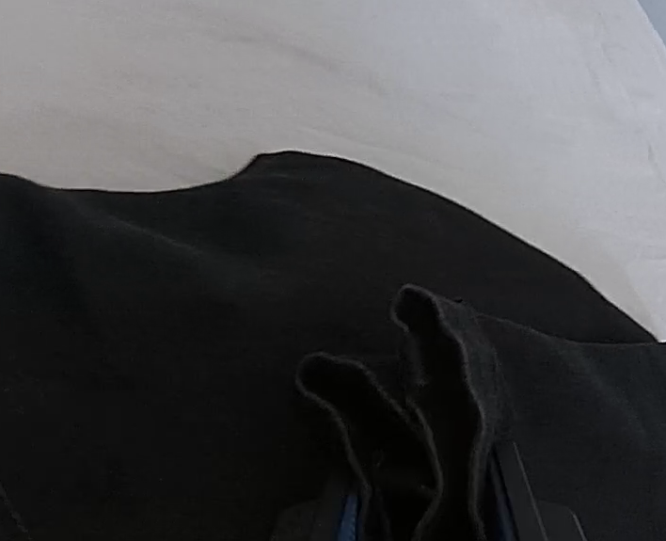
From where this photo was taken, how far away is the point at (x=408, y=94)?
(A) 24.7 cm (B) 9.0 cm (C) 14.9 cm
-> (A) 24.7 cm
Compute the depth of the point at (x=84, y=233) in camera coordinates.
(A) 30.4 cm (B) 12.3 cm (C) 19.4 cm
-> (B) 12.3 cm
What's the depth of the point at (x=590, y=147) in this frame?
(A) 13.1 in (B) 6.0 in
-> (A) 13.1 in
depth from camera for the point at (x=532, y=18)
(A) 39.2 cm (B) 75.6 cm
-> (A) 39.2 cm
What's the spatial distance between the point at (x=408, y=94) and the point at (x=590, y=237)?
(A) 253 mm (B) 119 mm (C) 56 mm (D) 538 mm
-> (B) 119 mm
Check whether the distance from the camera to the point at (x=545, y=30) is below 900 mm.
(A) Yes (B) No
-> (A) Yes
